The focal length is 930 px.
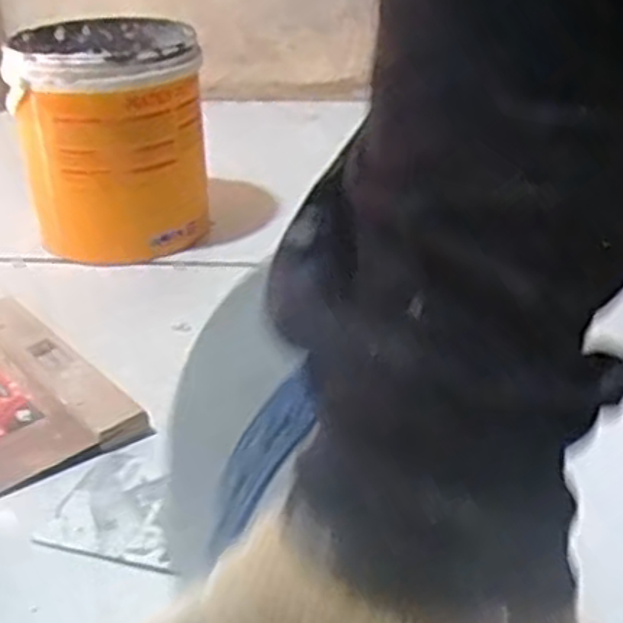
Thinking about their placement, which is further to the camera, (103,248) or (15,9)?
(15,9)

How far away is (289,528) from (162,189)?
544 millimetres

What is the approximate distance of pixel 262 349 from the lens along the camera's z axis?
31.5 centimetres

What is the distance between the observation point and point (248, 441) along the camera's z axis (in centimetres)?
27.4

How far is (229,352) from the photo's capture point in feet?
1.040

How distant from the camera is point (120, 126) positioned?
2.355 ft

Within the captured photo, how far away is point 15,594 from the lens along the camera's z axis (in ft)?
1.420

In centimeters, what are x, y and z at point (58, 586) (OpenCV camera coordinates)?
(-11.9, 13.0, 43.7)

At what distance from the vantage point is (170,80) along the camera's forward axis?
717 millimetres

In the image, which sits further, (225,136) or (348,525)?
(225,136)

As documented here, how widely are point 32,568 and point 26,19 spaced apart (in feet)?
3.038

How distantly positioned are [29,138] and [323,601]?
1.940ft

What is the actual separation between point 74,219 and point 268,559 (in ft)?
1.787

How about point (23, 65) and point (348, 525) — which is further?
point (23, 65)

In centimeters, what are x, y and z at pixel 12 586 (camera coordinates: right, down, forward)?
(-14.2, 13.0, 43.8)

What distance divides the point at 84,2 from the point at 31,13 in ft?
0.225

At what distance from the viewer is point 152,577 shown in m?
0.438

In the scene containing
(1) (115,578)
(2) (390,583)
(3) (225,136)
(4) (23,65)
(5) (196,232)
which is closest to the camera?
(2) (390,583)

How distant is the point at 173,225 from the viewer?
2.526ft

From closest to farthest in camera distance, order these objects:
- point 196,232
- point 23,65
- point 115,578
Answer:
1. point 115,578
2. point 23,65
3. point 196,232

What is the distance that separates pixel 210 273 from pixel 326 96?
1.551ft

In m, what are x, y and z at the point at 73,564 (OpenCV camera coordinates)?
(-0.116, 0.123, 0.451)

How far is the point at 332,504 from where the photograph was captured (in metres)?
0.236
